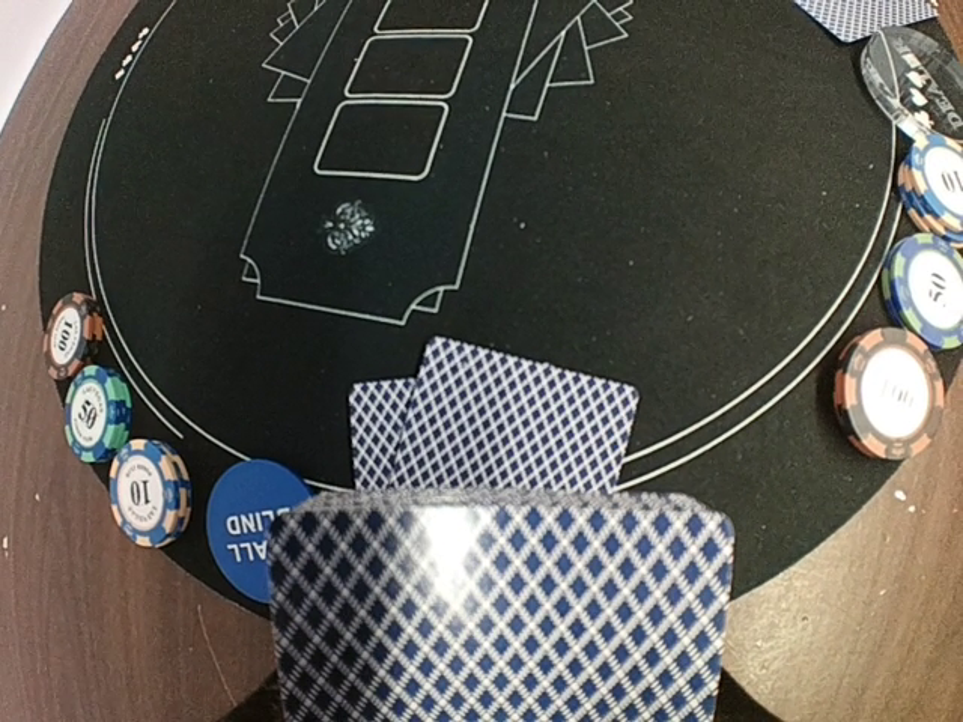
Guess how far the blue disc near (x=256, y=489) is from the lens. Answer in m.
It's 0.151 meters away.

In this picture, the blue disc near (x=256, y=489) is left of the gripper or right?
It's left for the blue disc near (x=256, y=489).

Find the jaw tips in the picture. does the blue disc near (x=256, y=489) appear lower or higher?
The blue disc near (x=256, y=489) is higher in the picture.

